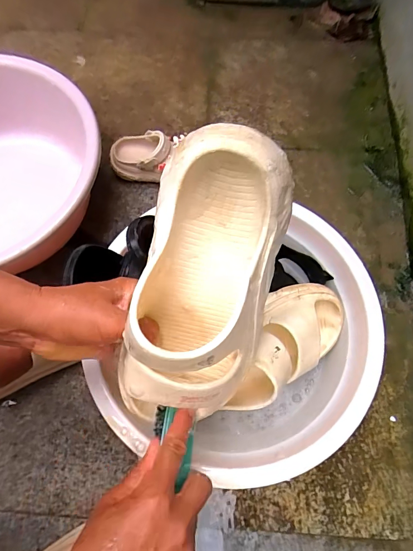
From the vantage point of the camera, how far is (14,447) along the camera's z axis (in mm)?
490

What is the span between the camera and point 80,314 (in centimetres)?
28.8

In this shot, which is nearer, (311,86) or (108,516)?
(108,516)

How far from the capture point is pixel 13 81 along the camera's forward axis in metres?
0.570

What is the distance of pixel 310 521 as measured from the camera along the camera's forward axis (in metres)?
0.456

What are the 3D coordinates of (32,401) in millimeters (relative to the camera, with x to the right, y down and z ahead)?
(-249, 179, 510)

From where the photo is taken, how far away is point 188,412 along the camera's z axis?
0.341 m

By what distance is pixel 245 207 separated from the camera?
0.275 m

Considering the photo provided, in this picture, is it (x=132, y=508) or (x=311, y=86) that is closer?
(x=132, y=508)

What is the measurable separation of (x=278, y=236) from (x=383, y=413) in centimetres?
37.2

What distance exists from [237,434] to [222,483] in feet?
0.316

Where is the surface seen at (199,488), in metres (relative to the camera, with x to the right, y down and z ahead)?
(-0.006, 0.183, 0.306)

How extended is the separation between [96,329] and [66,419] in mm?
290

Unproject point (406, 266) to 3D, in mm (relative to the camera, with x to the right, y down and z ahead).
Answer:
(317, -15, 568)

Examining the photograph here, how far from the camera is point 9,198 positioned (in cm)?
67.6

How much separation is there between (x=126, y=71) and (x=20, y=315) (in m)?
0.650

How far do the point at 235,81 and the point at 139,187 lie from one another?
0.316 metres

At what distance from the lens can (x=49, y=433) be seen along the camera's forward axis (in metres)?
0.497

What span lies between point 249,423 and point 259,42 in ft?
2.410

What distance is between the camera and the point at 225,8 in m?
0.756

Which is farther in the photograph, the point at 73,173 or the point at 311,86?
the point at 311,86

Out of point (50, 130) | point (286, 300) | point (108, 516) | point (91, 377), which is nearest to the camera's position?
point (108, 516)

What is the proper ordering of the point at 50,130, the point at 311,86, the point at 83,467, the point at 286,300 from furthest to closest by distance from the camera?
the point at 311,86
the point at 50,130
the point at 83,467
the point at 286,300
